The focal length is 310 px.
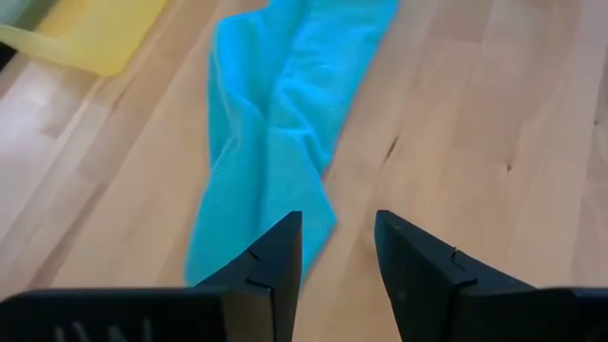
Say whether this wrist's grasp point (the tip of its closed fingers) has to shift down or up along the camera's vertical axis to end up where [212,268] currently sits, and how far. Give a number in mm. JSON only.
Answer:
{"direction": "down", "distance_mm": 54}

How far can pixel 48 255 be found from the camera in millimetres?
283

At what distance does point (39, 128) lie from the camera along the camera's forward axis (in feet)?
1.119

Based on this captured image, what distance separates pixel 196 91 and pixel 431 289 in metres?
0.311

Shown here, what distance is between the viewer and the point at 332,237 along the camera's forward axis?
24.3cm

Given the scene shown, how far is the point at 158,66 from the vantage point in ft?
1.120

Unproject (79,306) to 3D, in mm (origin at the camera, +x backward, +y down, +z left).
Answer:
(-35, 15, 26)

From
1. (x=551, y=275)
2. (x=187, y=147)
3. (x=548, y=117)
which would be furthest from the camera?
(x=187, y=147)

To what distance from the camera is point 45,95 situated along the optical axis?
14.09 inches

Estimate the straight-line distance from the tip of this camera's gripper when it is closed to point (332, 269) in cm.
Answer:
13.7

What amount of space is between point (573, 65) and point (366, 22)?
0.602ft

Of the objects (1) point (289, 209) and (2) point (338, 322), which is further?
(1) point (289, 209)

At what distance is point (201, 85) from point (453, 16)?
0.857 feet

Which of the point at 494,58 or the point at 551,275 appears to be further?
the point at 494,58

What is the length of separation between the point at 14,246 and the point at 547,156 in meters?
0.478

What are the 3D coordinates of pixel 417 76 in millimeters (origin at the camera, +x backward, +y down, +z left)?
(-281, -90, -101)

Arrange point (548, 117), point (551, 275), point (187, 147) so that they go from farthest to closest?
point (187, 147) → point (548, 117) → point (551, 275)

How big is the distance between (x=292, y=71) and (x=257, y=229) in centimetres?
15.2

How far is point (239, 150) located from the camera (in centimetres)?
26.0

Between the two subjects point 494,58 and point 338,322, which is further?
point 494,58

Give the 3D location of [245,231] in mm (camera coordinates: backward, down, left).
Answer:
(-245, 45, 49)

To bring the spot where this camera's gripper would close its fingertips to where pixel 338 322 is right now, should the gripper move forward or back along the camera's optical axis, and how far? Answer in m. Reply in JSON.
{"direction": "forward", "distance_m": 0.112}

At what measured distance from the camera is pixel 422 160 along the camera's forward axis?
0.830 feet

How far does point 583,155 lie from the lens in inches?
9.13

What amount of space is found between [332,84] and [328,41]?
2.05 inches

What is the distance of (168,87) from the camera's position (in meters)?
0.327

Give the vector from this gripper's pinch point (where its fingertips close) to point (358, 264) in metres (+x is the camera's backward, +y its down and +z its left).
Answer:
(-0.124, 0.049, -0.029)
